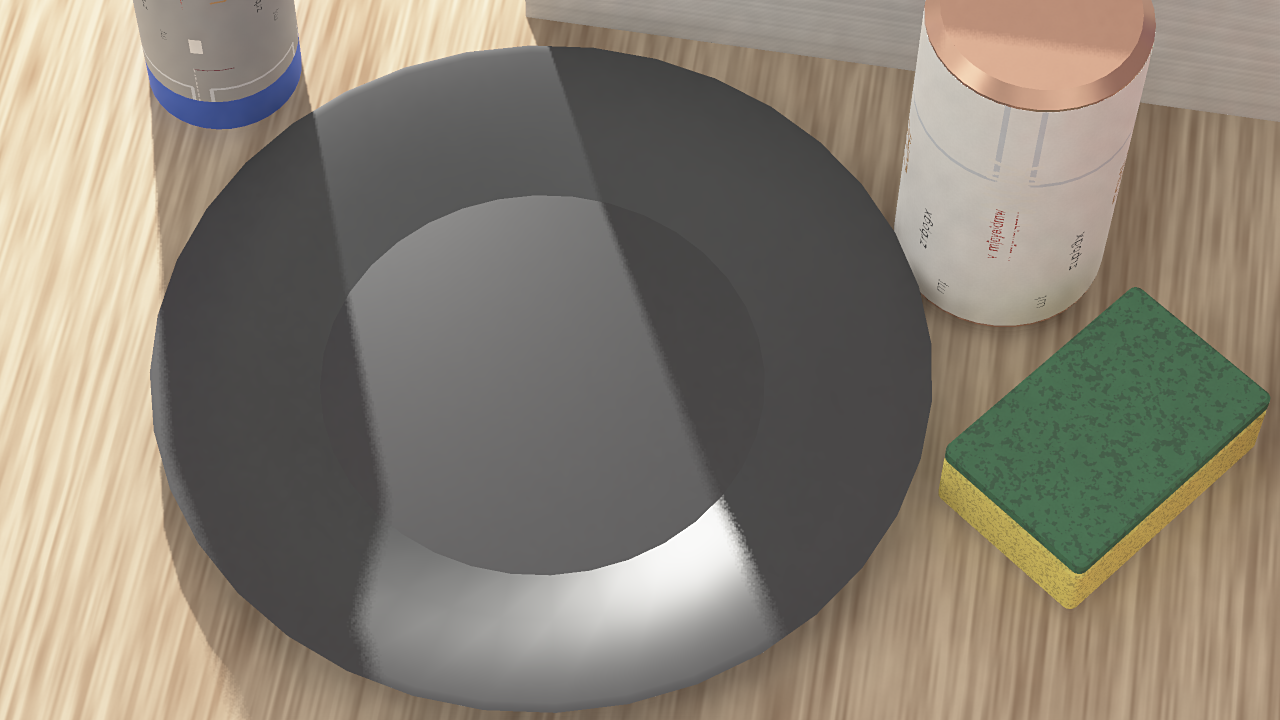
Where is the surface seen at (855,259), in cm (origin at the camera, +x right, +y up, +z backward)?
(6.7, 3.1, -99.1)

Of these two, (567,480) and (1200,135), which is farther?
(1200,135)

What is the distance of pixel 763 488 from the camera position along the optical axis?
95.5 cm

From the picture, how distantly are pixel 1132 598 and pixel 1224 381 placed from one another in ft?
0.231

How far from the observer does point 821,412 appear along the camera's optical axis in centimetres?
96.6

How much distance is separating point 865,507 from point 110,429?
23.1cm

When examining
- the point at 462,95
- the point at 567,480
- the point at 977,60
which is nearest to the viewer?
the point at 977,60

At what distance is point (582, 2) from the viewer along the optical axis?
1.045 m

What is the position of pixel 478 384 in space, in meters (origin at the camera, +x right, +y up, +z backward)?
(-0.049, -0.008, -0.977)

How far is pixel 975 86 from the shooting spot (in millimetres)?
896

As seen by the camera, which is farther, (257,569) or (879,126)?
(879,126)

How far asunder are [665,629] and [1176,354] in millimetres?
176

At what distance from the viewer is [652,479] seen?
3.150ft

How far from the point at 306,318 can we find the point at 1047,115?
0.242 metres

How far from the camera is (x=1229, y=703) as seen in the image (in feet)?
3.042

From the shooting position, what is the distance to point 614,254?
1.003 meters

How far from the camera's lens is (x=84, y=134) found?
103.0 cm
